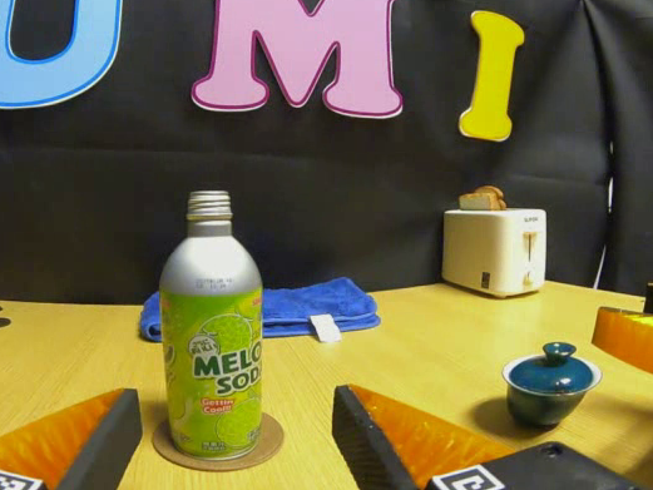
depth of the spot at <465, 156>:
67.0 centimeters
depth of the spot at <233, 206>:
54.0 centimeters
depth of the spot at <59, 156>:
42.7 centimeters
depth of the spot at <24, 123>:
39.3 centimeters
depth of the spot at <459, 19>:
58.1 centimeters
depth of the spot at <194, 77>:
46.0 centimeters
